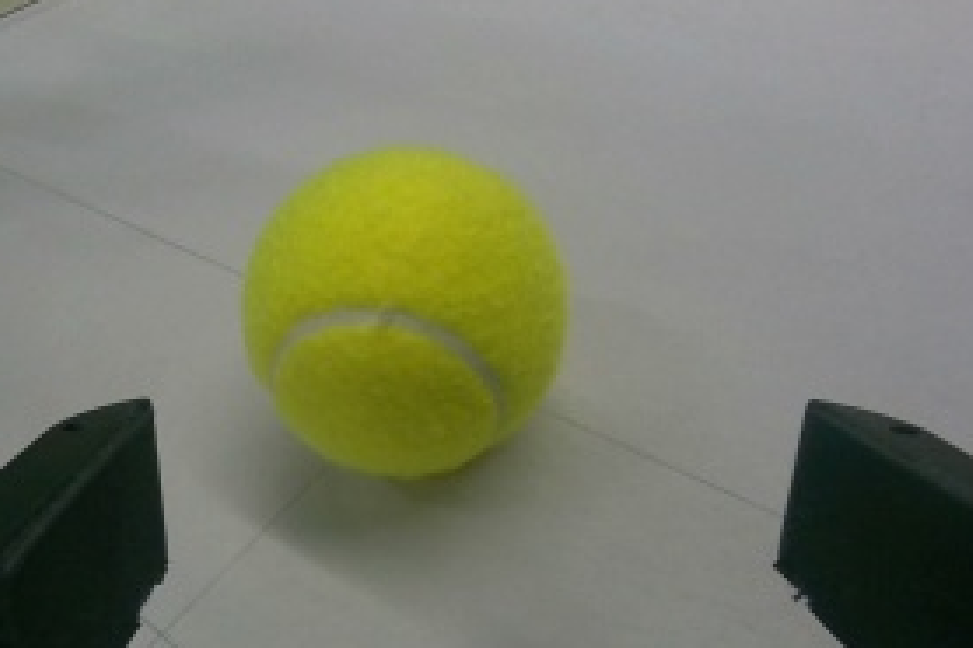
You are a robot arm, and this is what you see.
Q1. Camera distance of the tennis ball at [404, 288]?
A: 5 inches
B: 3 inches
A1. A

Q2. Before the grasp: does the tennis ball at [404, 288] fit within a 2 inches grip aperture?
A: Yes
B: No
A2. B

